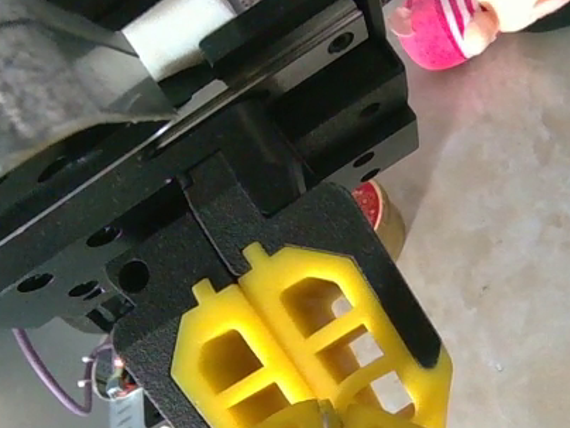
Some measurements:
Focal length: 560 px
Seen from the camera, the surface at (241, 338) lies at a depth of 0.109 meters.
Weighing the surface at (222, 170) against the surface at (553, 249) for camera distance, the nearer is the surface at (222, 170).
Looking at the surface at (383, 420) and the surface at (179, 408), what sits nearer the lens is the surface at (383, 420).
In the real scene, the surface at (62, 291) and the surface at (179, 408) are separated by 0.036 meters, point to point.
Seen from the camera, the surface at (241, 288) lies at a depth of 0.102 meters.
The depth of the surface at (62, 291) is 0.119 meters.
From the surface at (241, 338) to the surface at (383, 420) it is 0.037 meters.
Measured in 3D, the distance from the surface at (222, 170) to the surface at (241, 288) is 0.022 meters.
